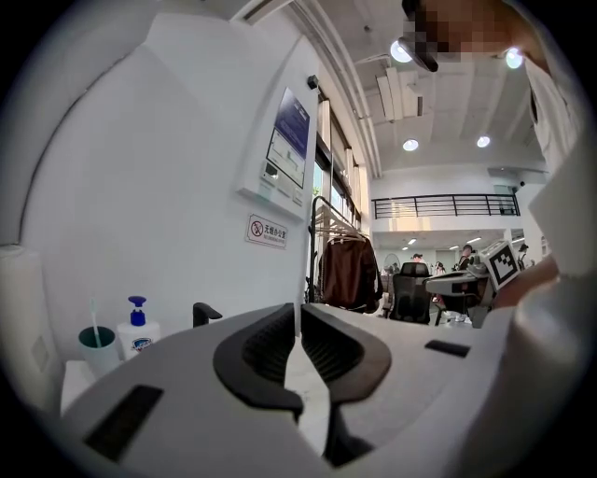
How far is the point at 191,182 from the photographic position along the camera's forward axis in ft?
1.163

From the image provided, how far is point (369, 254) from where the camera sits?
3.863 ft

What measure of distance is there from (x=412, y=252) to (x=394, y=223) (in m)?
1.542

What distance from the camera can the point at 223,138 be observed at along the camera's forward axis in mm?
429

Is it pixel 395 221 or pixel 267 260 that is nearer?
pixel 267 260

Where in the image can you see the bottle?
(138, 337)

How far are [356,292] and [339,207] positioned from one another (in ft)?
5.711

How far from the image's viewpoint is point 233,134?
0.462 metres

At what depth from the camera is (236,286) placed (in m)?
0.478

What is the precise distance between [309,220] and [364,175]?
4.659m

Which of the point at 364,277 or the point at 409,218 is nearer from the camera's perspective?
the point at 364,277

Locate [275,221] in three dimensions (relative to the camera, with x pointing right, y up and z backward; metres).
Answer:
(-0.102, 0.063, -0.670)

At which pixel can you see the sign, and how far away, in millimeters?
(267, 229), 622 millimeters

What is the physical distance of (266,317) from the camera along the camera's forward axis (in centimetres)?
8.2

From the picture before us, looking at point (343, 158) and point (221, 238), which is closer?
point (221, 238)

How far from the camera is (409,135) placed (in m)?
3.388

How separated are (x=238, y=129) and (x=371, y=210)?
554.2 cm

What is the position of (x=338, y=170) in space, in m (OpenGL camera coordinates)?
(0.726, 1.135, -2.291)

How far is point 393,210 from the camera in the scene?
182.26 inches
